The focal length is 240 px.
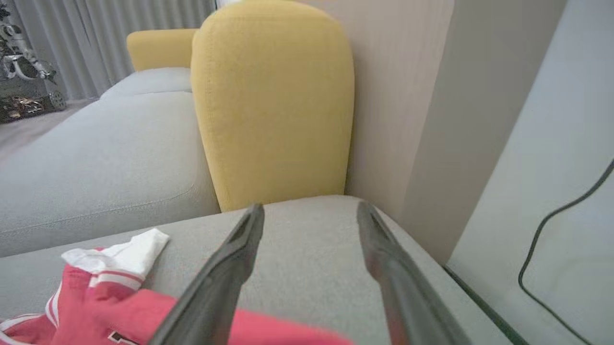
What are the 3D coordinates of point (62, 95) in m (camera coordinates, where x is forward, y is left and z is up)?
(2.409, 2.634, 1.040)

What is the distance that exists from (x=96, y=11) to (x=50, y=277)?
11.834ft

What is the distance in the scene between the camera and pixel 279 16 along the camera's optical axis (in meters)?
0.38

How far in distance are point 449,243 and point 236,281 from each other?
675 mm

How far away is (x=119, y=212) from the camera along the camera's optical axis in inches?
18.40

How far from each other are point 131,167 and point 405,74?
61.7 cm

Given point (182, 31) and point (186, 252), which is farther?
point (182, 31)

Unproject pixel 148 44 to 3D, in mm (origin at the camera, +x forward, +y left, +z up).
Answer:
(2135, 1478, 1372)

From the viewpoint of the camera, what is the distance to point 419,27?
336 millimetres

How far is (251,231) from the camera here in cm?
9.2

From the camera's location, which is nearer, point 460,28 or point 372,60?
point 460,28

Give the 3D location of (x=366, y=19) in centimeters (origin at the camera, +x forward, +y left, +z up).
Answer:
(43.9, -11.2, 32.5)

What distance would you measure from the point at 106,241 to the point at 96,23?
3540 millimetres

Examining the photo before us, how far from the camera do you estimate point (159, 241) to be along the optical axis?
1.081 ft

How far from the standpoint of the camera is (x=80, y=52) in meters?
2.55

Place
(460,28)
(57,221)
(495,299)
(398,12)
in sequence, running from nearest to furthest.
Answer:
(460,28) < (398,12) < (57,221) < (495,299)

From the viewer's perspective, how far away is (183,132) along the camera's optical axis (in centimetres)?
78.1

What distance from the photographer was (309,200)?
0.47 meters

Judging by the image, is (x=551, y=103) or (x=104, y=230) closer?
(x=551, y=103)

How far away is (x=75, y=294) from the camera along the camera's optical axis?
222mm

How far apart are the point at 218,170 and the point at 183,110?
0.69 meters

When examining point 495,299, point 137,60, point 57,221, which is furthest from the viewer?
point 137,60

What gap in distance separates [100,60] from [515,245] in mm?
3962
